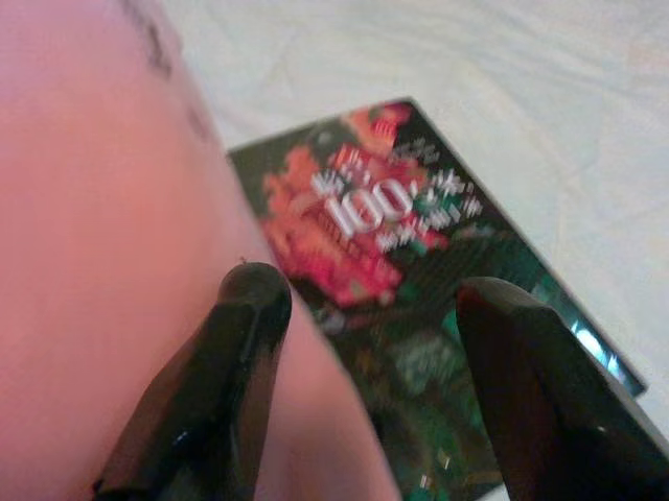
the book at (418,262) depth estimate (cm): 21.0
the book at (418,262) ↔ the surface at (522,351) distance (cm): 14.2
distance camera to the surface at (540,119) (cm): 29.1
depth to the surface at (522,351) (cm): 6.9
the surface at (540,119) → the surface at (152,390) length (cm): 30.4
